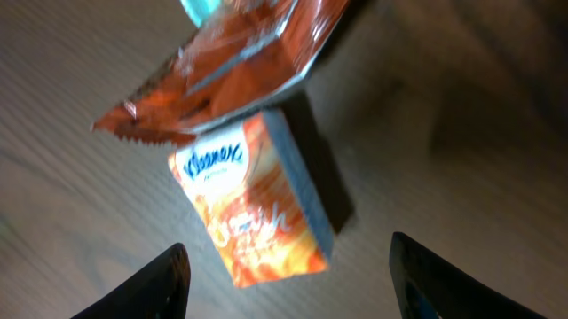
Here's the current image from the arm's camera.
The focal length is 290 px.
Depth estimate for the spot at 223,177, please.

4.7in, roughly.

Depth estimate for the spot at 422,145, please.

5.0in, roughly.

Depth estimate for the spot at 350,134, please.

5.2in, roughly.

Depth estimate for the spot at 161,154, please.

6.4in, roughly.

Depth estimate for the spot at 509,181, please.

4.8in, roughly.

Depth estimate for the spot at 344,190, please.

5.5in, roughly.

